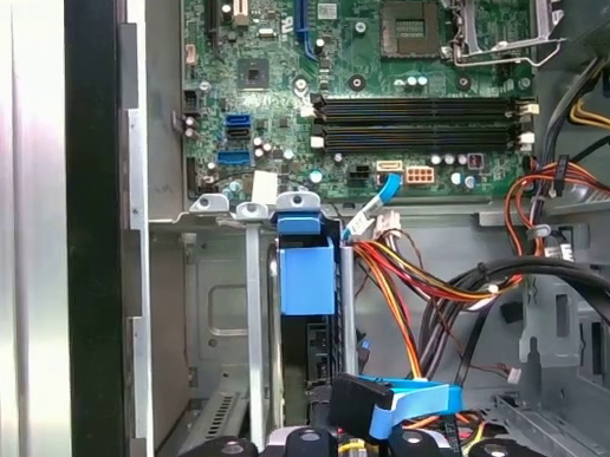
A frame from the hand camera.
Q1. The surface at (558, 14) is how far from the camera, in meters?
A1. ~0.304 meters

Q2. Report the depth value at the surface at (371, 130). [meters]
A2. ~0.323 meters

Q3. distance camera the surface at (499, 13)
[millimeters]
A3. ~329 millimeters

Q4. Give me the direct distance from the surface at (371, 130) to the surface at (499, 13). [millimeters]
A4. ~125 millimeters

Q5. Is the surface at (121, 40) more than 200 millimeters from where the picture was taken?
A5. No

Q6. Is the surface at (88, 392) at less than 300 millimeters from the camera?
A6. Yes

